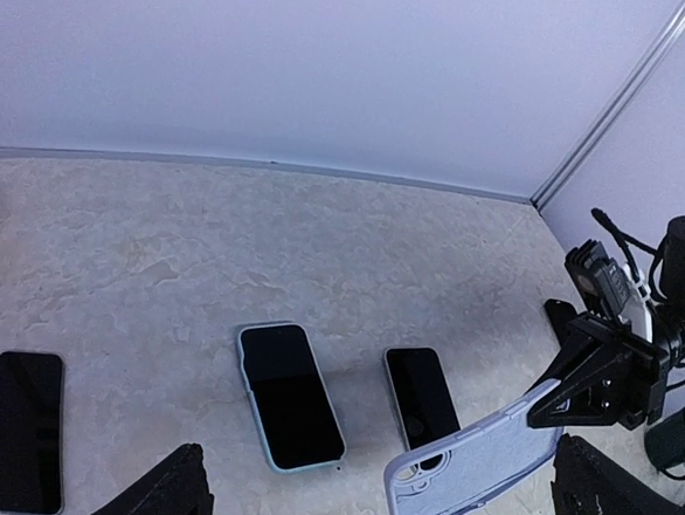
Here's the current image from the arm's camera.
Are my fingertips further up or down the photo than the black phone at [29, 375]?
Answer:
In the photo, the fingertips appear further down.
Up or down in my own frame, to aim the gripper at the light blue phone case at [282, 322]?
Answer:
The gripper should go down.
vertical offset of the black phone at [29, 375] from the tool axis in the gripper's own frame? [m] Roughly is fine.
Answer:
Move 0.12 m down.
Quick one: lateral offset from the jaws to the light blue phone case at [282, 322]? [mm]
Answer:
My estimate is 100 mm to the left.
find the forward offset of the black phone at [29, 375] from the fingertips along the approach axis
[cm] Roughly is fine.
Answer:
It's 13 cm.
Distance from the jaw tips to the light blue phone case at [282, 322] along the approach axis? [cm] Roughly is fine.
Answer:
30 cm more.
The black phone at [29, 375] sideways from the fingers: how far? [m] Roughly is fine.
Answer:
Looks like 0.31 m to the left.
